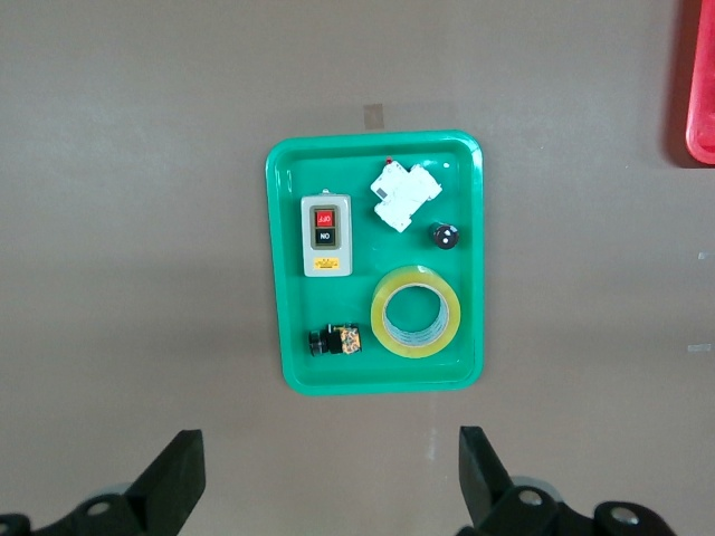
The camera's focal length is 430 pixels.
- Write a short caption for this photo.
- A green tray holding electrical parts and a roll of tape sits on a plain grey-brown surface.
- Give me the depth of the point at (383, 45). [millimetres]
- 521 mm
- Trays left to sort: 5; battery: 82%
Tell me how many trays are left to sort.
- There are 5 trays left to sort.
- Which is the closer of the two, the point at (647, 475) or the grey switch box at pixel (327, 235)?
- the grey switch box at pixel (327, 235)
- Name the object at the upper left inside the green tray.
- A grey on/off switch box
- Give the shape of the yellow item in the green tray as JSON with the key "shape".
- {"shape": "ring"}
